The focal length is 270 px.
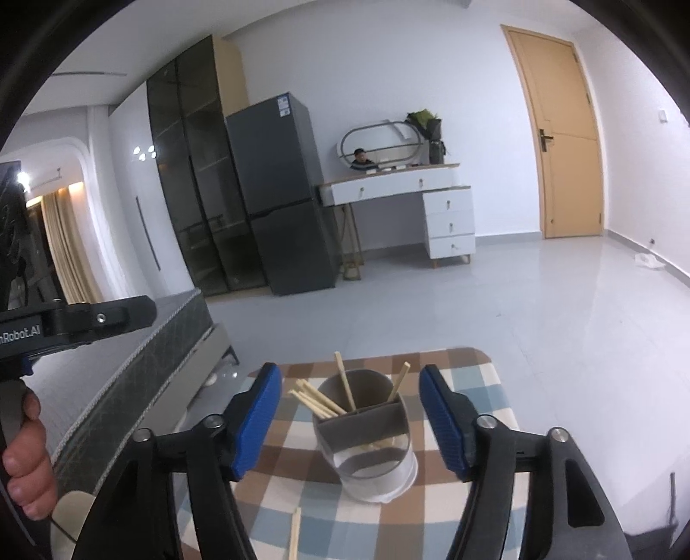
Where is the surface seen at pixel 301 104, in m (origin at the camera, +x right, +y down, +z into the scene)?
(-0.361, -1.390, 1.499)

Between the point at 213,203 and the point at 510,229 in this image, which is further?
the point at 510,229

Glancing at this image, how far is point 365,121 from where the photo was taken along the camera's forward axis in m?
1.712

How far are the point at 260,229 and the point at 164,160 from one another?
3.753 ft

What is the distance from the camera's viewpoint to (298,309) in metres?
1.677

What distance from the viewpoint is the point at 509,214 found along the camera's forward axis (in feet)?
6.305

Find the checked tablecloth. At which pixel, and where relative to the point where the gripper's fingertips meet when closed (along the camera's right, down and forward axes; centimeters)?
(475, 379), offset (23.9, 12.1, 33.4)

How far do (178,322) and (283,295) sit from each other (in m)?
1.034

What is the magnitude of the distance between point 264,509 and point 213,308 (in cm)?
198.8

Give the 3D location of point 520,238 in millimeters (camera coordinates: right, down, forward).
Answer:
(1496, -542, 1980)

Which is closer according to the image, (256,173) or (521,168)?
(256,173)

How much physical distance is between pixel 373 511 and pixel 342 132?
85.93 inches

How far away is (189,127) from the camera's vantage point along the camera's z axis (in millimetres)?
1427

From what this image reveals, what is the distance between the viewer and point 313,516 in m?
0.286

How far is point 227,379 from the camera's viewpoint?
1.147 metres

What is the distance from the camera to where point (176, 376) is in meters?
0.819

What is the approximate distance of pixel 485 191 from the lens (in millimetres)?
1864

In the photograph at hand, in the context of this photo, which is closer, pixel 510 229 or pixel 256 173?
pixel 256 173
